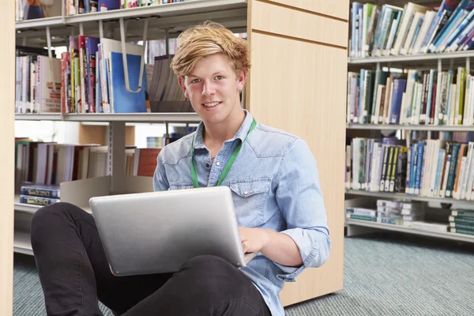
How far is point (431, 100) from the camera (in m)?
3.404
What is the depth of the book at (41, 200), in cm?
279.3
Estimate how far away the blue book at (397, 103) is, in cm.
352.5
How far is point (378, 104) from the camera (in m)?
3.590
